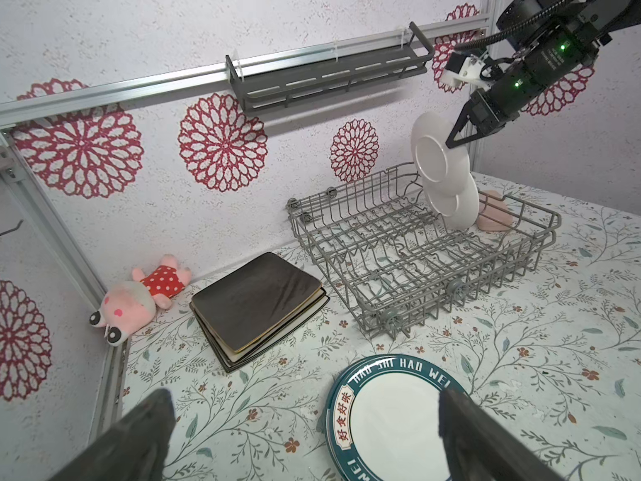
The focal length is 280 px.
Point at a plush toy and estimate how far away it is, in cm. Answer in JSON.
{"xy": [126, 311], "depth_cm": 57.0}
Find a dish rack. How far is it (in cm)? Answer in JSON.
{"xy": [400, 266], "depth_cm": 62.0}
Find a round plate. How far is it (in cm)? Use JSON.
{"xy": [383, 441], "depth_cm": 35.1}
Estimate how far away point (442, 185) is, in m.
0.595
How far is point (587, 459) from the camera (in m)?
0.309
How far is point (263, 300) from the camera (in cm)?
53.0
